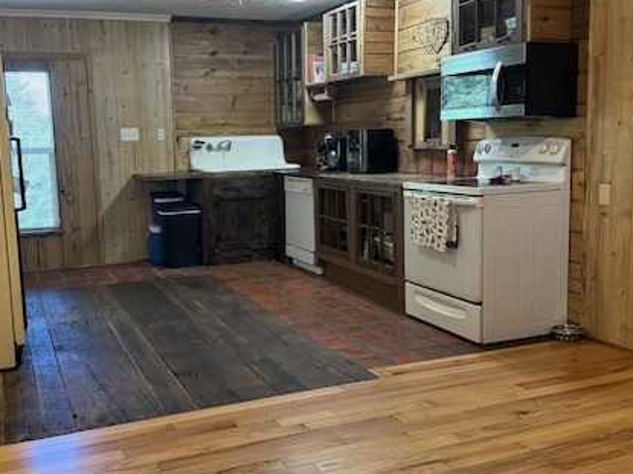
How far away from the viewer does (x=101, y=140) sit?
6.37 metres

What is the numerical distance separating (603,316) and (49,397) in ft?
9.74

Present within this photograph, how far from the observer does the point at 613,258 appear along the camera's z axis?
3754mm

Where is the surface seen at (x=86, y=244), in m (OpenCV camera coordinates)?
(-2.27, 0.08, 6.42)

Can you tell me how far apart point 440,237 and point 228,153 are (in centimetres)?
347

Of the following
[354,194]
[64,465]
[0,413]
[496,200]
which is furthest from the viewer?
[354,194]

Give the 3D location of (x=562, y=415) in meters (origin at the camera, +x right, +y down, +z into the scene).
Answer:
(1.03, 0.75, 2.91)

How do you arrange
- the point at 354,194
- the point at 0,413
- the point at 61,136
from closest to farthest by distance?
the point at 0,413, the point at 354,194, the point at 61,136

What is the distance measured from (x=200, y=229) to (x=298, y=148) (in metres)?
1.68

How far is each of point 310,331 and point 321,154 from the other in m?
2.45

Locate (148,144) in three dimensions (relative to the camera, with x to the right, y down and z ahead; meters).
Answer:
(-1.69, -0.94, 6.61)

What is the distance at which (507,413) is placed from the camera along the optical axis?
2.93m

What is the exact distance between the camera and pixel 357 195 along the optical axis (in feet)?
16.4

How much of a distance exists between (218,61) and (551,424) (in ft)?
16.9

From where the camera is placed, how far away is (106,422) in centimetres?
282

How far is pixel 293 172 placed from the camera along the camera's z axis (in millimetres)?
6174

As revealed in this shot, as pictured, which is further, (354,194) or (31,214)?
(31,214)

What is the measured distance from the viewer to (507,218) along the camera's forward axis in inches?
150

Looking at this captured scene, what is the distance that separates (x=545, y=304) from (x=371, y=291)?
1317 millimetres

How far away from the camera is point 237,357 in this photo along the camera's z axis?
3.67 meters

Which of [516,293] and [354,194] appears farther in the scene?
[354,194]

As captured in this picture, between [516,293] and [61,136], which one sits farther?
[61,136]

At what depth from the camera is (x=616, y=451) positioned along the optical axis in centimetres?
258
